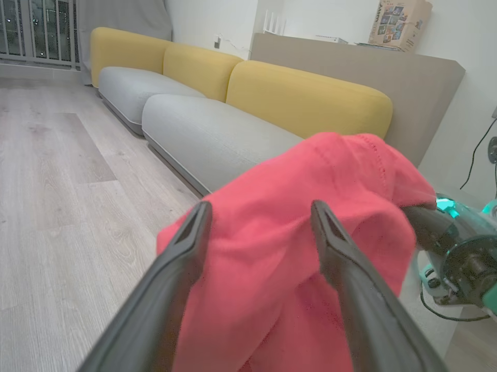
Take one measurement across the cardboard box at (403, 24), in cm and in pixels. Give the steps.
Physical span: about 28.7 cm
Edge pixels: (375, 15), (422, 30)
Span in the image = sqrt((422 - 375)^2 + (30 - 15)^2) = 49 px
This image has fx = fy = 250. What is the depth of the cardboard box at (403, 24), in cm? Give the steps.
Distance = focal length * physical span / span in the image = 250 * 28.7 / 49 = 146.4 cm
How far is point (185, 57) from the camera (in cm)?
223.5
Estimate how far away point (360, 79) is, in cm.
142.6
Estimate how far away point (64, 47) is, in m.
2.787
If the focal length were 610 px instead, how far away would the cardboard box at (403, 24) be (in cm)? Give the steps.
Distance = focal length * physical span / span in the image = 610 * 28.7 / 49 = 357.3 cm
